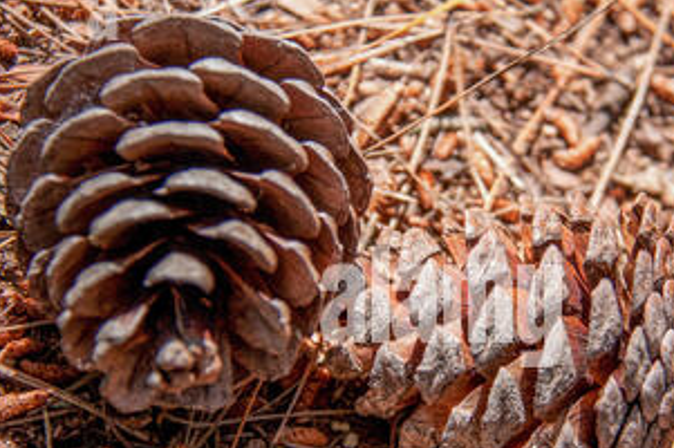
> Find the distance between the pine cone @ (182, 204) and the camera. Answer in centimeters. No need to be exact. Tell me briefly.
19cm.
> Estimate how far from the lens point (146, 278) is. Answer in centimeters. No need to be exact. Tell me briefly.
Maybe 18cm.
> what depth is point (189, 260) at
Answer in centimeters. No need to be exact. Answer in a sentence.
It's about 19cm away.
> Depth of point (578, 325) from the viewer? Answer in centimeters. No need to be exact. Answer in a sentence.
It's about 21cm away.
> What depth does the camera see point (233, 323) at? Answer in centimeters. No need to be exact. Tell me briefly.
20cm from the camera.
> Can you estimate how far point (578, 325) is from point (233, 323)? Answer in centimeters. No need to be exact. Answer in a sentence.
I get 7cm.
